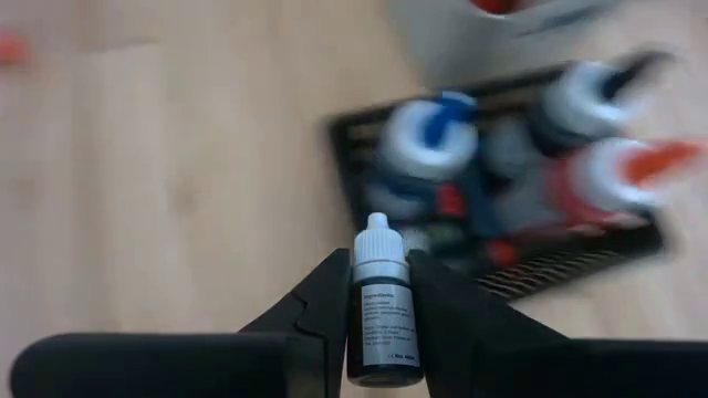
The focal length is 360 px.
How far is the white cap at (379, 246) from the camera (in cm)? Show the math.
Real span ≈ 1.4 cm
Endpoints: (354, 247), (403, 246)
Span in the image = √((403 - 354)² + (247 - 246)²) = 49 px
Distance = focal length · real span / span in the image = 360 · 1.4 / 49 = 10.3 cm
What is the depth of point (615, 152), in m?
0.137
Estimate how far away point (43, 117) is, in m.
0.227
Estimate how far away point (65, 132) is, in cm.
22.6
